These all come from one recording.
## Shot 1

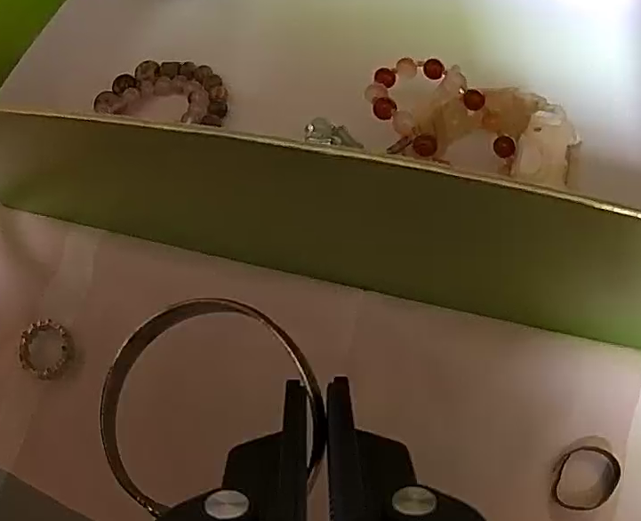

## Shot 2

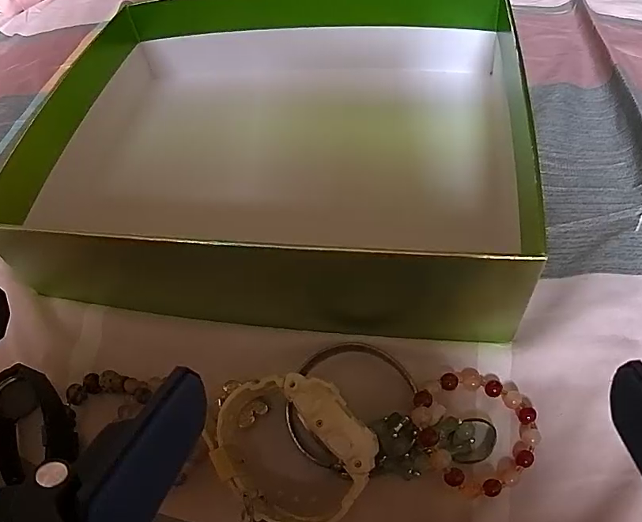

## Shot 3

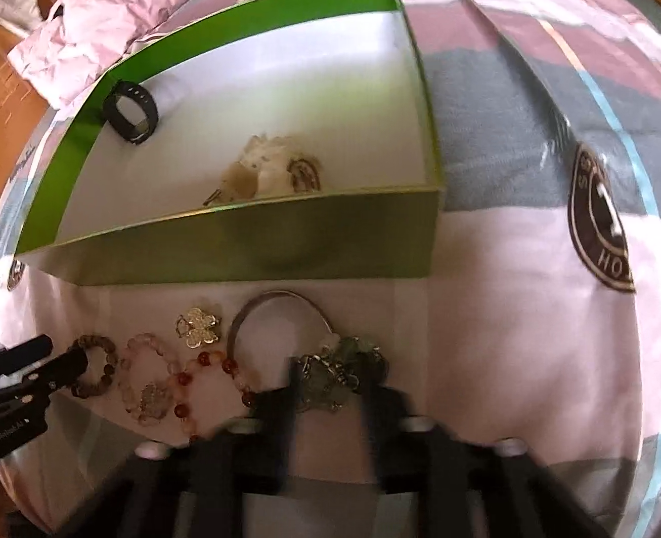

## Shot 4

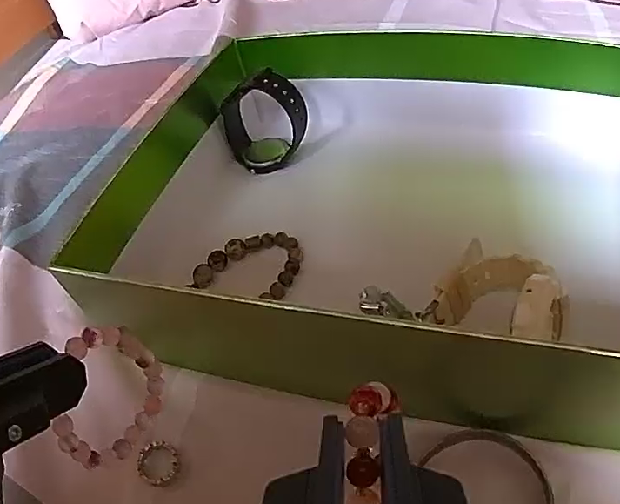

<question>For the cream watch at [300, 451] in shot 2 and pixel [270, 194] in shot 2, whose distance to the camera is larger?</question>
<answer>Of the cream watch at [300, 451] in shot 2 and pixel [270, 194] in shot 2, the one farther from the camera is pixel [270, 194] in shot 2.</answer>
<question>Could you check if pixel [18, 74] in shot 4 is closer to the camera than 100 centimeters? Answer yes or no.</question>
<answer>Yes.</answer>
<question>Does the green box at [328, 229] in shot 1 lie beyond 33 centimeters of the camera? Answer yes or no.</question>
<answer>No.</answer>
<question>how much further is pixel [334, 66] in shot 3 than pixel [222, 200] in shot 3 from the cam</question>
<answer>The extra depth of pixel [334, 66] in shot 3 over pixel [222, 200] in shot 3 is 5.0 centimeters.</answer>
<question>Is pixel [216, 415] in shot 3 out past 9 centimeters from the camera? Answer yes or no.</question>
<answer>Yes.</answer>
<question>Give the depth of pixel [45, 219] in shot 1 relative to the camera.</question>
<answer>The distance between the lens and pixel [45, 219] in shot 1 is 20.2 centimeters.</answer>
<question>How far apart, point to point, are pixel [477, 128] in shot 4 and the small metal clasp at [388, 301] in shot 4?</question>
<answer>The actual distance between pixel [477, 128] in shot 4 and the small metal clasp at [388, 301] in shot 4 is close to 14.5 centimeters.</answer>
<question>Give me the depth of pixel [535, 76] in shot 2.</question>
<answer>Measured from the camera, pixel [535, 76] in shot 2 is 30.4 centimeters away.</answer>
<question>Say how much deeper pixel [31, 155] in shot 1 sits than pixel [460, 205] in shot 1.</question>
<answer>The additional distance from the camera to pixel [31, 155] in shot 1, beyond pixel [460, 205] in shot 1, is 3.8 centimeters.</answer>
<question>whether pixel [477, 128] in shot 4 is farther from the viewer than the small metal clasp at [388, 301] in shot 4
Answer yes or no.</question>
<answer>Yes.</answer>
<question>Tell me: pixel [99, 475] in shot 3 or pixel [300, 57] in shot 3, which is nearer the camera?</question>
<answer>Looking at pixel [99, 475] in shot 3 and pixel [300, 57] in shot 3, the camera sits closer to pixel [99, 475] in shot 3.</answer>
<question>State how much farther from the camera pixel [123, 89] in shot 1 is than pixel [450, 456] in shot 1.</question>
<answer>Measured from the camera, pixel [123, 89] in shot 1 sits behind pixel [450, 456] in shot 1 by 7.0 centimeters.</answer>
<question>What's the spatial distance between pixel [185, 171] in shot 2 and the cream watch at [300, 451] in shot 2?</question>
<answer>Pixel [185, 171] in shot 2 and the cream watch at [300, 451] in shot 2 sit about 18.8 centimeters from each other.</answer>
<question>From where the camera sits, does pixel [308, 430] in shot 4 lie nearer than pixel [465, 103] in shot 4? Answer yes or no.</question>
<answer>Yes.</answer>
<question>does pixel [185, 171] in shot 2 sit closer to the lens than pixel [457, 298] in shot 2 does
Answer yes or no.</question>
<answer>No.</answer>
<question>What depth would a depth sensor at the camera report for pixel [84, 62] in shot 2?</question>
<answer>The depth of pixel [84, 62] in shot 2 is 28.3 centimeters.</answer>
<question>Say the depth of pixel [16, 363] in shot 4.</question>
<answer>Pixel [16, 363] in shot 4 sits 14.9 centimeters from the camera.</answer>
